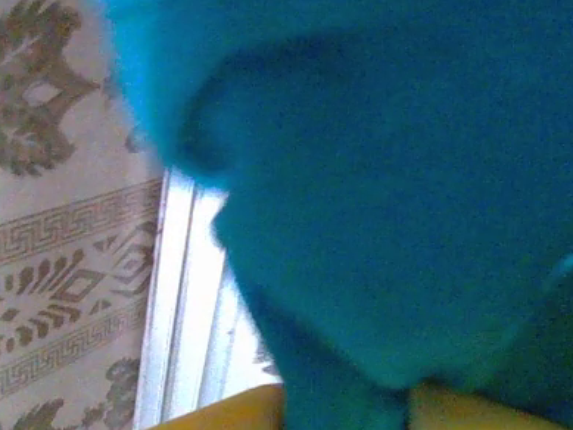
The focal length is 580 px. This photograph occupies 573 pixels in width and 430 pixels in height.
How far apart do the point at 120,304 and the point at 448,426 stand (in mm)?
168

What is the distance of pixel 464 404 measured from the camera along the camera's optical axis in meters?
0.079

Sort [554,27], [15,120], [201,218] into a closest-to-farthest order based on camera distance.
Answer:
1. [554,27]
2. [15,120]
3. [201,218]

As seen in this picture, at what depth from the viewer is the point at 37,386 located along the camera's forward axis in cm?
20.6

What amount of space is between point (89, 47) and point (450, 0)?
11.3 cm

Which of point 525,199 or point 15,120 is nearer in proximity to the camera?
point 525,199

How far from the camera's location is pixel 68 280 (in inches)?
7.64

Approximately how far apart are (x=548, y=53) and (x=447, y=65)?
13mm

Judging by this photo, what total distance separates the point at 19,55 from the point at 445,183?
11.5 cm

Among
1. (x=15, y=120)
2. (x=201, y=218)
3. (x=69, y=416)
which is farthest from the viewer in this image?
(x=69, y=416)

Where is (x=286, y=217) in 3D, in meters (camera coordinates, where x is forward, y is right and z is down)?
(0.088, 0.000, 0.000)

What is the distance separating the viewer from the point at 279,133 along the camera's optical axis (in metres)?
0.086

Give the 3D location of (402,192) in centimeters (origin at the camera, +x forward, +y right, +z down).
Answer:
(8.2, 1.7, -0.3)

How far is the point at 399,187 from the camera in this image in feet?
0.269

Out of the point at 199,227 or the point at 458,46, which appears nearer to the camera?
the point at 458,46

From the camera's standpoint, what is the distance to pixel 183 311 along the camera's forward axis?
0.208 metres

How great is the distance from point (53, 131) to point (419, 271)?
0.392 ft

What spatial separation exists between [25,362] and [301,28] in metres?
0.162

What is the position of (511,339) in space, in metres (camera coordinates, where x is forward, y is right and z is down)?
(0.079, 0.032, 0.018)

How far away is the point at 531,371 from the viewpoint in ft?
0.261

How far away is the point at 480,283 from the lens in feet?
0.259

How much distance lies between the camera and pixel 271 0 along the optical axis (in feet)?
0.276

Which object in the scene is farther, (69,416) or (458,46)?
(69,416)
